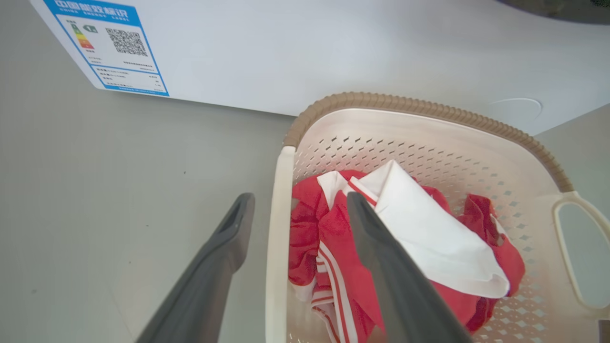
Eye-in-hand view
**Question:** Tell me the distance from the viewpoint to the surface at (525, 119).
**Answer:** 306 millimetres

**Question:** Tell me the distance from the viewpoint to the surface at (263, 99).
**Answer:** 283 millimetres

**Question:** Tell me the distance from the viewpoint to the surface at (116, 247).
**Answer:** 247 millimetres

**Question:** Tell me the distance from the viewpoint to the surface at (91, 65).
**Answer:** 230 millimetres

